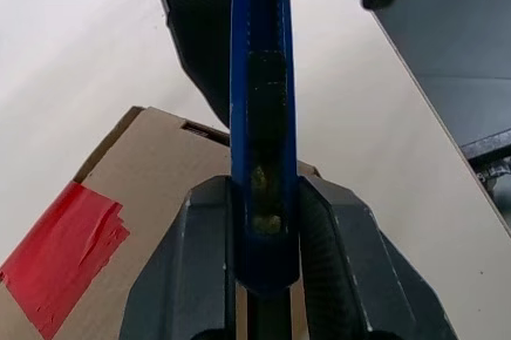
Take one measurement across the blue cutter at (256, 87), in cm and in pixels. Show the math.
Actual span ≈ 1.4 cm
Opposite edges: (230, 88), (293, 86)
Apparent span = √((293 − 230)² + (88 − 86)²) = 63 px
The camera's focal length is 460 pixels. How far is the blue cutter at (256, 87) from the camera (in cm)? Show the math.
Depth = focal length × actual span ÷ apparent span = 460 × 1.4 ÷ 63 = 10.2 cm
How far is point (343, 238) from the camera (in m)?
0.070
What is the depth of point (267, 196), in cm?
9.4
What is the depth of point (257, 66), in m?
0.104
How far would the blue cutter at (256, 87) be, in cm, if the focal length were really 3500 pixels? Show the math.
Depth = focal length × actual span ÷ apparent span = 3500 × 1.4 ÷ 63 = 77.8 cm
